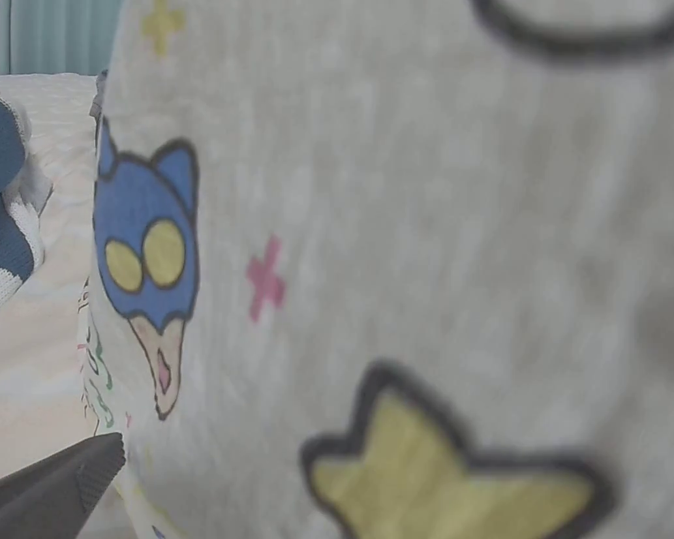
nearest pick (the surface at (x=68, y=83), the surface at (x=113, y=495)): The surface at (x=113, y=495)
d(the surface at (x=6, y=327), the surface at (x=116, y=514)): 0.124 metres
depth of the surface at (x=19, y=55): 0.690 metres
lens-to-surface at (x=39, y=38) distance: 0.711 metres
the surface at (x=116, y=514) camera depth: 0.103 metres
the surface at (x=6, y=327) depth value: 0.135 metres
